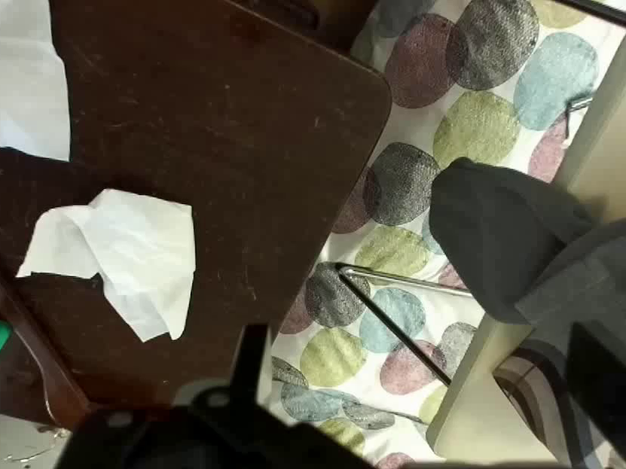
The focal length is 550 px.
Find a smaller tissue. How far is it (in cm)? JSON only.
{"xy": [149, 255], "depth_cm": 49.2}
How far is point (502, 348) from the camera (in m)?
0.528
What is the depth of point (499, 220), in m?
0.508
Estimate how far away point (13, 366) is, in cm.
57.0
